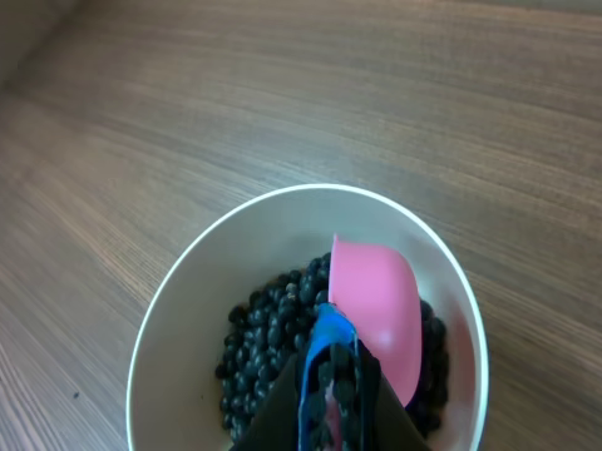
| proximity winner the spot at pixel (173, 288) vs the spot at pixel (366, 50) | the spot at pixel (173, 288) |
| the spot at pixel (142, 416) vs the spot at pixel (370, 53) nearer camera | the spot at pixel (142, 416) |
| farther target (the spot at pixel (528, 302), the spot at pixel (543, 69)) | the spot at pixel (543, 69) |
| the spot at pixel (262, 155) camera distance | 0.38m |
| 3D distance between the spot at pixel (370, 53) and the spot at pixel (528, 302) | 0.26m |
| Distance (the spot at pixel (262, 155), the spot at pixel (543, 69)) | 0.24m |
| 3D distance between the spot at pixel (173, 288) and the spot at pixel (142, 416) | 0.06m |
